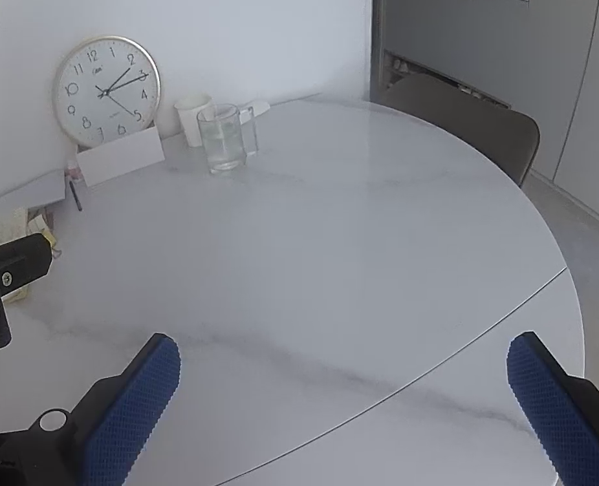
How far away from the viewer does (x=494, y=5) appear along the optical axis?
5.586ft

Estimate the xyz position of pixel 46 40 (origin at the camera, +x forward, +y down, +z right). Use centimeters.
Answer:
(65.4, -42.3, -56.3)

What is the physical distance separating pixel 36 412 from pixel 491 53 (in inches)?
95.76

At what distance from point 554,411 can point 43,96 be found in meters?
0.990

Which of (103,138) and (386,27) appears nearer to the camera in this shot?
(103,138)

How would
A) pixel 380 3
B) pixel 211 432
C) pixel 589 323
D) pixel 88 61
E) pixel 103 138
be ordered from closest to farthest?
pixel 211 432, pixel 88 61, pixel 103 138, pixel 589 323, pixel 380 3

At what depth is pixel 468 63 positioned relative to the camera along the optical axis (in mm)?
2077

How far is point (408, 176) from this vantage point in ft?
2.419

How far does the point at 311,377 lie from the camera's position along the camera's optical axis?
1.495 ft

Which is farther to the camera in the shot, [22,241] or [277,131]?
[277,131]

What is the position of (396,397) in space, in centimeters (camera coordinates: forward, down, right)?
(42.4, 17.9, 10.8)

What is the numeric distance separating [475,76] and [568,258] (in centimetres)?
122.6

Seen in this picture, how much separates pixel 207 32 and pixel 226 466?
2.866 ft

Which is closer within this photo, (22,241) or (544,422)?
(544,422)

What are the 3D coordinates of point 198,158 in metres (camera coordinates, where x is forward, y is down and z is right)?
(0.843, -0.182, -0.224)

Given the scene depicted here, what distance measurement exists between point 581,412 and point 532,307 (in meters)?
0.503

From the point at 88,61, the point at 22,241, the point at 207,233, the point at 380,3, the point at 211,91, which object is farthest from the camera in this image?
the point at 380,3

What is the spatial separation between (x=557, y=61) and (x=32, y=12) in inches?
83.29

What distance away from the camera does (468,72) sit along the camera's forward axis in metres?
2.111

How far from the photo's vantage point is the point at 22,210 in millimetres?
669

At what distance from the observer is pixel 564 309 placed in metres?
0.480

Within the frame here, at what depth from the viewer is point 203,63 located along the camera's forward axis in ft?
2.871

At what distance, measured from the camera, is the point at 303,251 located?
612 mm
